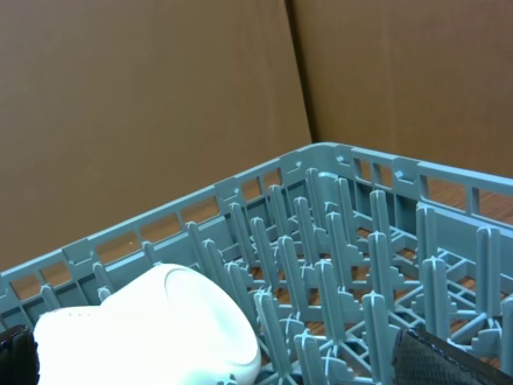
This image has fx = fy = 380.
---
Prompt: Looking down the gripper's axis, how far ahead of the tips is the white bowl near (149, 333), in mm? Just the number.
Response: 100

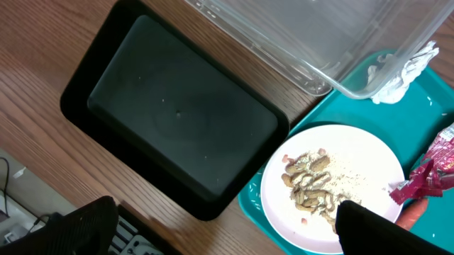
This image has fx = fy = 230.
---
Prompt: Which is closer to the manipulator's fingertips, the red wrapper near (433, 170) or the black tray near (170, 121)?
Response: black tray

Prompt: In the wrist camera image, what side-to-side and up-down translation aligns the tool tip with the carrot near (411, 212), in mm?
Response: 247 to the right, then 165 down

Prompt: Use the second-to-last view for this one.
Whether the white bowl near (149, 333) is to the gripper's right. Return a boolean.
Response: False

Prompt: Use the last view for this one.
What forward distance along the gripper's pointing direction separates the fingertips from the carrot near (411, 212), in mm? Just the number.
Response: 156

